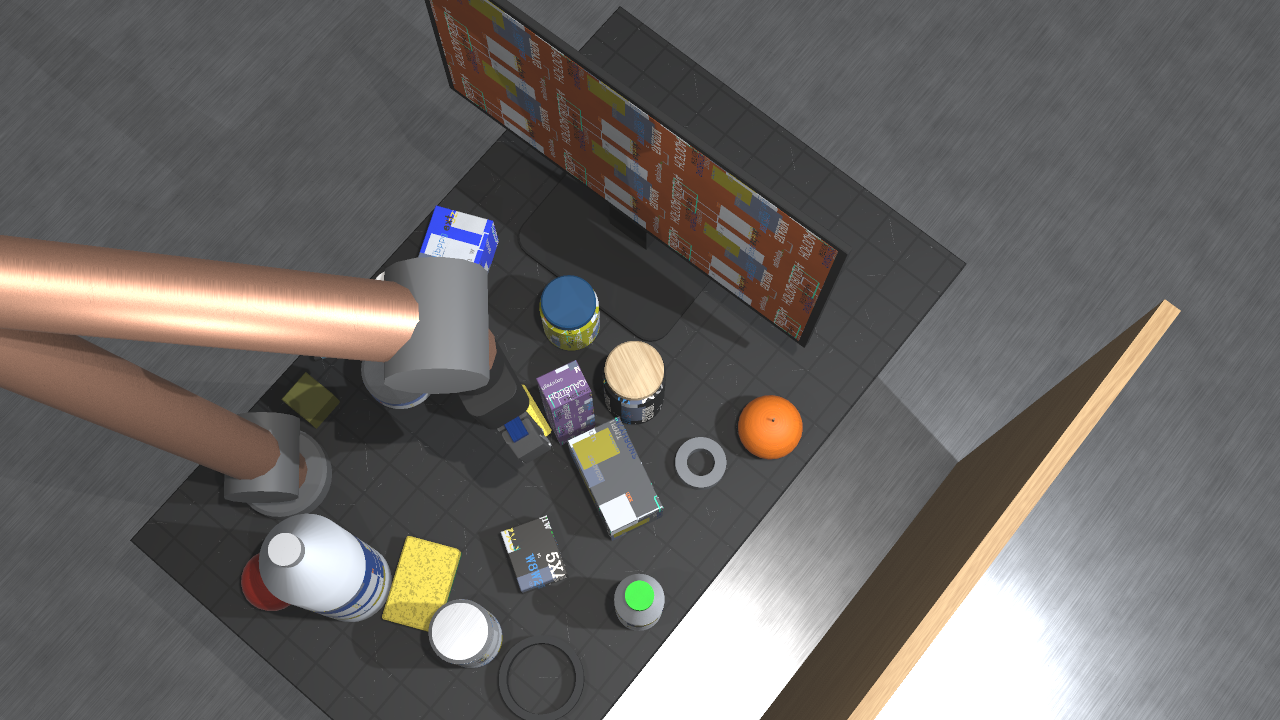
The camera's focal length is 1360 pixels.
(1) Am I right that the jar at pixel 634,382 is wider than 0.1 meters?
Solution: no
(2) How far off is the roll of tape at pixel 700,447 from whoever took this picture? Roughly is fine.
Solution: 1.6 meters
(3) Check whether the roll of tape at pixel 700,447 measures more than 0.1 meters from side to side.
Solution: no
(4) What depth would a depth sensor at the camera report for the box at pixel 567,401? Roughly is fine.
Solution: 1.4 meters
